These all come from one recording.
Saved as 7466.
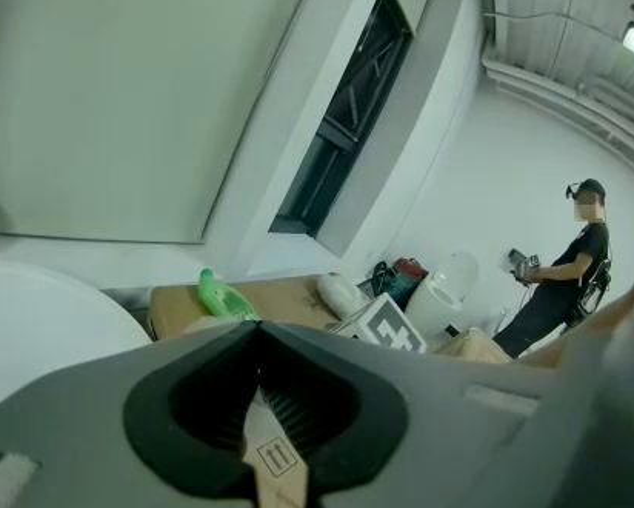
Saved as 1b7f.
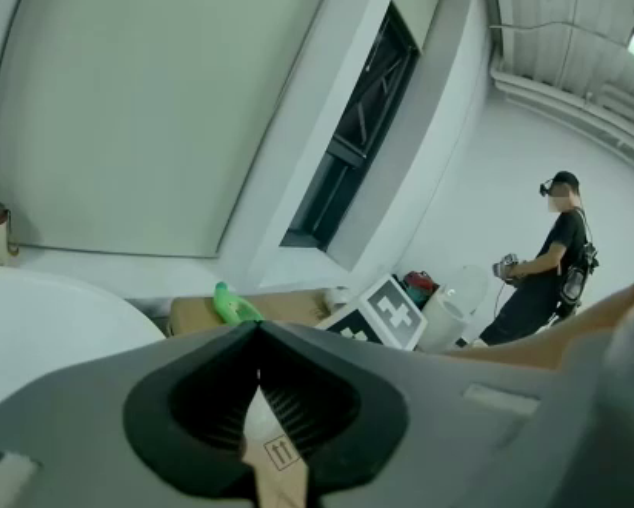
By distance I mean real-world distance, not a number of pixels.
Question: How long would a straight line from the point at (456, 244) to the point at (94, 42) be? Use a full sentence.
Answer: As the crow flies, the point at (456, 244) to the point at (94, 42) is 120.7 inches.

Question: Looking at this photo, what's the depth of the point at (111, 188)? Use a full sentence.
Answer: Seen from the camera, the point at (111, 188) lies at a depth of 18.5 inches.

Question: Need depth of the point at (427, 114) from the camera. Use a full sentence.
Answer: From where the picture was taken, the point at (427, 114) is about 47.0 inches away.

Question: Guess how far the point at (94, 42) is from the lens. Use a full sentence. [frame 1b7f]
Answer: The point at (94, 42) lies at roughly 9.0 inches from the camera.

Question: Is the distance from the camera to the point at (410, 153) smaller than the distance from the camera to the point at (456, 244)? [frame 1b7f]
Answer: Yep.

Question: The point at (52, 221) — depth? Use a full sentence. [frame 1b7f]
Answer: The z-distance from the camera to the point at (52, 221) is 15.1 inches.

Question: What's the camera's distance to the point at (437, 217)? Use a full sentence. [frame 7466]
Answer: The point at (437, 217) appears at a camera distance of 99.8 inches.

